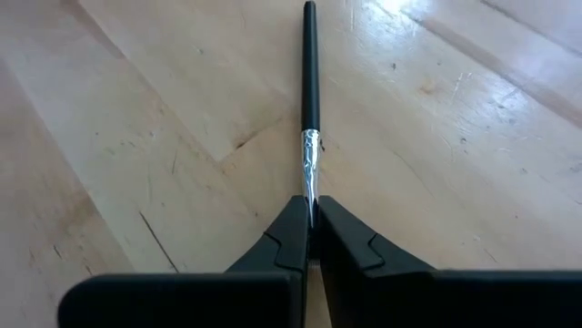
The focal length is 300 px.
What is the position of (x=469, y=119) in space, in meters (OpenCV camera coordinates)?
(0.073, -0.017, 0.118)

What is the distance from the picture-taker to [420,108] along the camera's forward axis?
4.73 inches

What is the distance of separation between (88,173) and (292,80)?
8.5 centimetres

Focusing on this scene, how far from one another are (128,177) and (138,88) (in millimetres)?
39

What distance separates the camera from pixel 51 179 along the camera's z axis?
105 millimetres

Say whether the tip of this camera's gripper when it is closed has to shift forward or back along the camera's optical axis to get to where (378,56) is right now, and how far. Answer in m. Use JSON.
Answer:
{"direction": "forward", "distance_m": 0.022}

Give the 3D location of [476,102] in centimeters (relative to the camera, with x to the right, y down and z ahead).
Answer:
(7.8, -2.5, 12.2)

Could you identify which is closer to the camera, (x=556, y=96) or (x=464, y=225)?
(x=464, y=225)

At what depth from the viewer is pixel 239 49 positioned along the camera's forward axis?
0.131m

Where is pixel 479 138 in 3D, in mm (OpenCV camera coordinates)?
(74, -9, 115)

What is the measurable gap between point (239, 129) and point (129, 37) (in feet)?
0.235

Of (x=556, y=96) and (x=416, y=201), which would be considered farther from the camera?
(x=556, y=96)

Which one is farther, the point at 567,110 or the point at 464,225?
the point at 567,110

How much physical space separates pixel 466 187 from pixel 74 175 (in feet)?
0.466

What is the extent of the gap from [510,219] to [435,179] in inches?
1.10

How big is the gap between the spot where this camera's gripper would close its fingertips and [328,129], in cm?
3.2

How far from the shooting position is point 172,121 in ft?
0.379

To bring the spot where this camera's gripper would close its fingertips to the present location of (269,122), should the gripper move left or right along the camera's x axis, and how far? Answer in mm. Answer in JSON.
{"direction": "left", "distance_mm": 18}

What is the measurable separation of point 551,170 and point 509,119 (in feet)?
0.079

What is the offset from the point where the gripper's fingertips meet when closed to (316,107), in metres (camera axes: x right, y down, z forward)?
(0.000, -0.039, 0.005)

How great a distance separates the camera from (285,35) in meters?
0.135

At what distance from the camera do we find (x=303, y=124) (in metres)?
0.111

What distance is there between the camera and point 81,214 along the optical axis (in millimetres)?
100

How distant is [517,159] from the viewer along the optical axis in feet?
0.366

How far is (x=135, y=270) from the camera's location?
0.093 m
